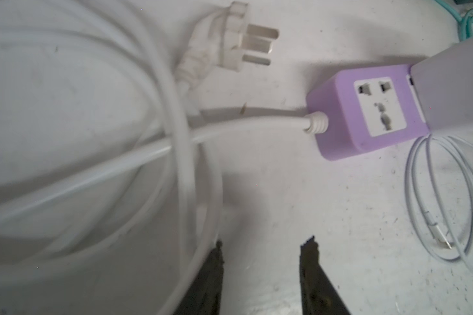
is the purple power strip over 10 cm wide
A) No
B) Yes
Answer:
A
